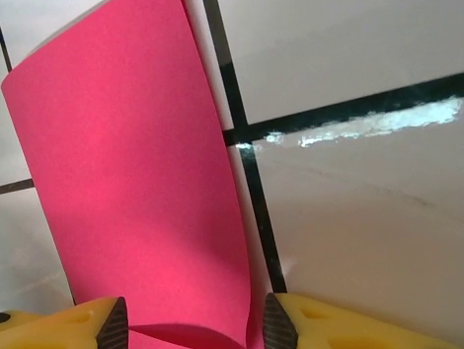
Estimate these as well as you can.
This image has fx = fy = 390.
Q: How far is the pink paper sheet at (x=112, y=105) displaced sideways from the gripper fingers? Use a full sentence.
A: Compared with the fingertips, the pink paper sheet at (x=112, y=105) sits off to the side by 25mm to the left.
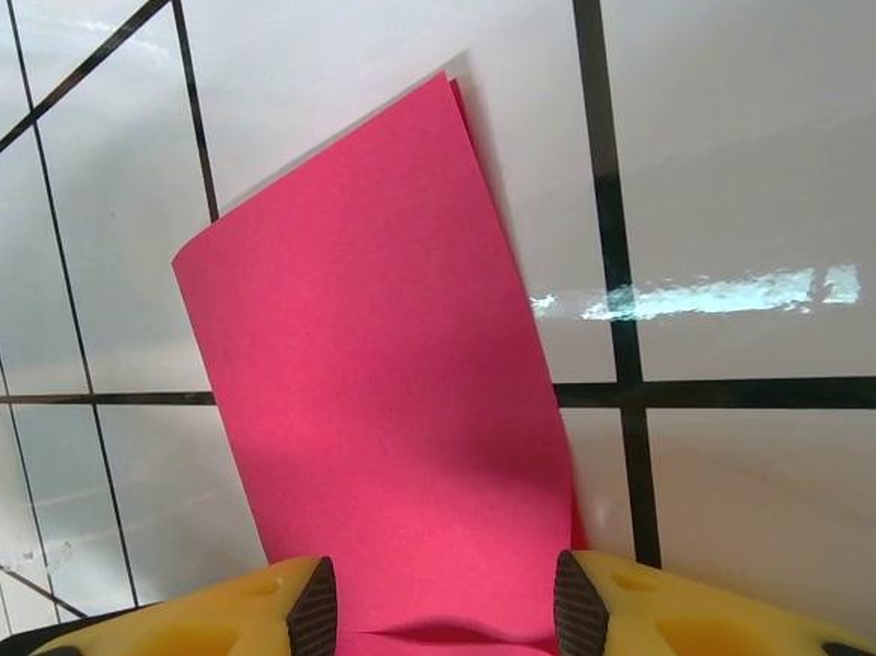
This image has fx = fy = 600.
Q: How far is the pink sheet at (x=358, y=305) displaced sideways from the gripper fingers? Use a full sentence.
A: Compared with the fingertips, the pink sheet at (x=358, y=305) sits off to the side by 17mm to the left.
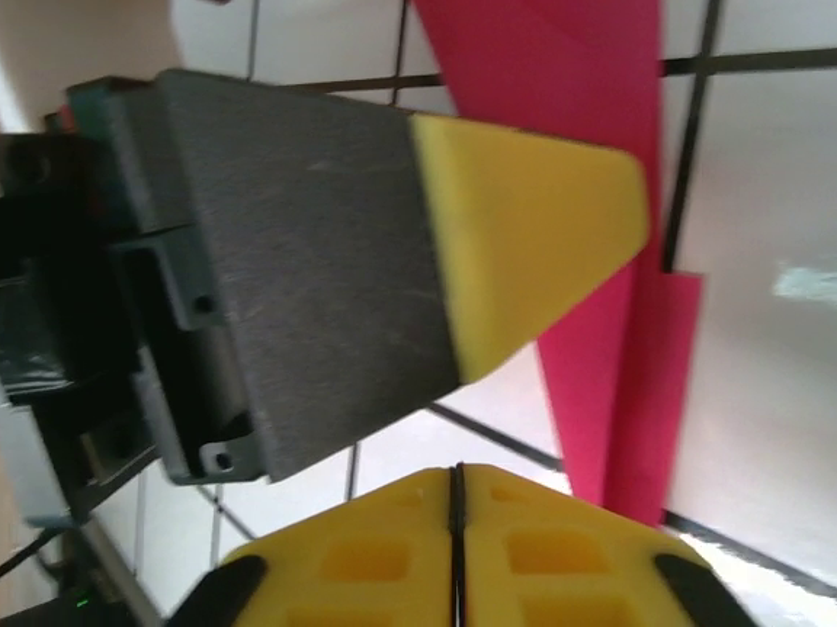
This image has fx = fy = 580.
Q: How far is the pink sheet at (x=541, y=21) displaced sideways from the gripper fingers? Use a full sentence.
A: Compared with the fingertips, the pink sheet at (x=541, y=21) sits off to the side by 22mm to the right.
